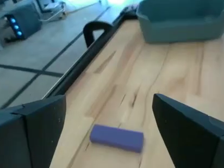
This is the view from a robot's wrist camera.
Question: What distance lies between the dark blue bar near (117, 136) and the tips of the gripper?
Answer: My estimate: 0.161 m.

